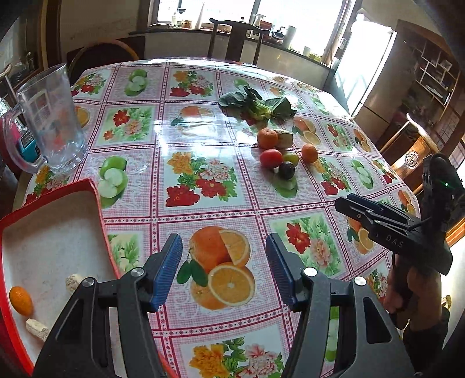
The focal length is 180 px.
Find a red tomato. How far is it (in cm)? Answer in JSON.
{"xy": [270, 158], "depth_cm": 25.5}
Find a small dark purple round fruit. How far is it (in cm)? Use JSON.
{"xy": [286, 169], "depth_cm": 25.2}
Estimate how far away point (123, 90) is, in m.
0.290
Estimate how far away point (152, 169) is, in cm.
22.8
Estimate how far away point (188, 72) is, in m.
0.348
